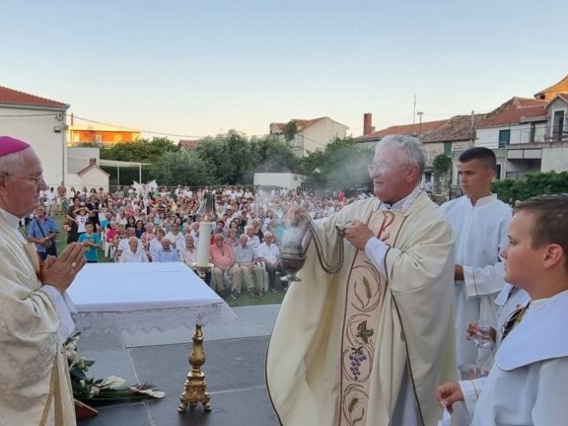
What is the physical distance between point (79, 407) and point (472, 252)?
298cm

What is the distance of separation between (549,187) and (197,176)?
842 inches

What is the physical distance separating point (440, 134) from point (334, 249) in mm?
41323

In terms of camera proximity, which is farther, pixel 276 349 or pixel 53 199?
pixel 53 199

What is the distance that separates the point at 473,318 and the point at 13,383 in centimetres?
299

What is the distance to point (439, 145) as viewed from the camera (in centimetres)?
4144

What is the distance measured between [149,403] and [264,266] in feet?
21.8

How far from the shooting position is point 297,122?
57514mm

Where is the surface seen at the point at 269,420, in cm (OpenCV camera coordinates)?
(-11, 150, 378)

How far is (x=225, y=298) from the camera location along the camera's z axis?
956 centimetres

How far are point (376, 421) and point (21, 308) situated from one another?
194 centimetres

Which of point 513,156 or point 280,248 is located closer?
point 280,248

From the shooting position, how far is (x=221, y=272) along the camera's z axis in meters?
9.94

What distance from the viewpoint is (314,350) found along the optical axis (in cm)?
324

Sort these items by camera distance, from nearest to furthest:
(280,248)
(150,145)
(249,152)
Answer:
1. (280,248)
2. (249,152)
3. (150,145)

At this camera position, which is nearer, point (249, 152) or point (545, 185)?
point (545, 185)

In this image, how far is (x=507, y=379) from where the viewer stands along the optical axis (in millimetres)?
1495

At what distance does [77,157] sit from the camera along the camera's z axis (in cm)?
3867

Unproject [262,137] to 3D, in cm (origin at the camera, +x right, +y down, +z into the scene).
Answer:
(-173, -593, 4097)

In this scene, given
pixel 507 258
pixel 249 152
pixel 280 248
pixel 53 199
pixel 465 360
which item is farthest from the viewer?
pixel 249 152

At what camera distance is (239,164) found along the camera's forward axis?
39507 mm

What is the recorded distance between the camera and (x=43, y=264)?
2268 millimetres

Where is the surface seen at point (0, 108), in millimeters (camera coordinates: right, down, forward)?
(-14170, -5211, 24806)
